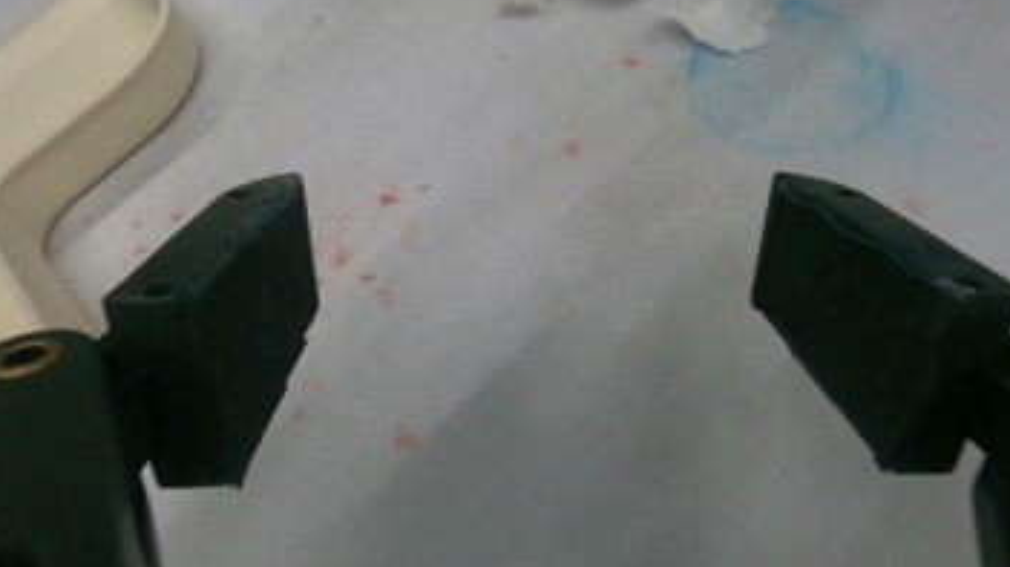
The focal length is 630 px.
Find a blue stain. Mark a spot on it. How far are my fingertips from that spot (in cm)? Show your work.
Where the fingertips would meet: pixel (531, 226), depth ≈ 10.8 cm
Blue stain: pixel (801, 96), depth ≈ 14.0 cm
Forward = object depth - fingertip depth = 14.0 - 10.8 = 3.2 cm
Right of the fingertips ≈ 6.2 cm
Down from the fingertips ≈ -3.1 cm
Total distance = √(forward² + right² + down²) = √(3.2² + 6.2² + (-3.1)²) = 7.6 cm
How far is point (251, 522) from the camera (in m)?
0.119
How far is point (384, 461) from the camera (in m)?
0.120
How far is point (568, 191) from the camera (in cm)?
14.1
